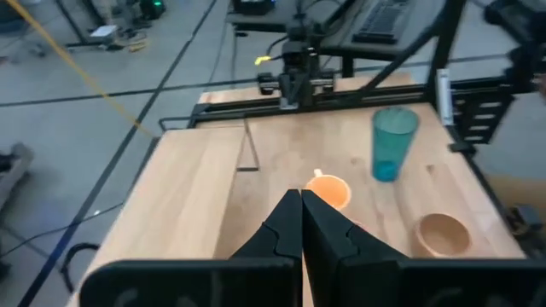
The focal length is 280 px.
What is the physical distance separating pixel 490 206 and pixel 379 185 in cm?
21.6

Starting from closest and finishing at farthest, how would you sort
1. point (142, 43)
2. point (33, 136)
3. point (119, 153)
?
point (119, 153) < point (33, 136) < point (142, 43)

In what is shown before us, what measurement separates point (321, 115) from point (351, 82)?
0.665 feet

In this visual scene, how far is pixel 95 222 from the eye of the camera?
1735mm

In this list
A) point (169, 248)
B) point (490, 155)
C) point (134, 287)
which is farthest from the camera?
point (490, 155)

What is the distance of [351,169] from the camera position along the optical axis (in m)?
0.676

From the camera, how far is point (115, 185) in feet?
6.377

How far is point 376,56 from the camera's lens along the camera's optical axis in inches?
38.01

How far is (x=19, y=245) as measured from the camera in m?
1.685

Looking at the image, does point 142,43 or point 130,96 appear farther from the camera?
point 142,43

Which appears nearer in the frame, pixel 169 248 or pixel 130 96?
pixel 169 248

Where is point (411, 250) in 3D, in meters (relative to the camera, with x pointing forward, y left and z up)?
(0.515, -0.256, -0.177)

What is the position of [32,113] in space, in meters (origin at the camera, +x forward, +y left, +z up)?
(2.826, 2.506, 0.439)

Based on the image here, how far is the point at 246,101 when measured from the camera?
92.4 centimetres

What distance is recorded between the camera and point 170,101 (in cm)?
262.9

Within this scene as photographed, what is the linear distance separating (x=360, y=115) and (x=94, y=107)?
2.875 metres

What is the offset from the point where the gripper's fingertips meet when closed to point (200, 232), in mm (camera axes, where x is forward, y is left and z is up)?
(327, 129, -102)

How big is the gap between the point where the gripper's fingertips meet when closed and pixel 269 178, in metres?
0.584

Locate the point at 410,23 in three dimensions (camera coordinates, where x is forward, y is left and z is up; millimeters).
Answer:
(1037, -513, 503)

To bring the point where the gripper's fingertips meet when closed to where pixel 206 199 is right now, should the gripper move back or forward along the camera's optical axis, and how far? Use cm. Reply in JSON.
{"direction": "forward", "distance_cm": 37.3}

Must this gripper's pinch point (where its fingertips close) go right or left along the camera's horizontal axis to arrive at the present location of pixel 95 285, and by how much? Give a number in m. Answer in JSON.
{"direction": "left", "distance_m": 0.034}

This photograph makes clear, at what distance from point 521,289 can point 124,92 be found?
10.995 feet

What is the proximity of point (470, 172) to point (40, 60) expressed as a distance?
5201mm

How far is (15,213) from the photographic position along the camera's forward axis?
6.138 feet

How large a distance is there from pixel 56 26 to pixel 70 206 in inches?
155.30

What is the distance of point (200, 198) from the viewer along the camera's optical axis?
48.5 centimetres

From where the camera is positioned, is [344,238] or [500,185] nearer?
[344,238]
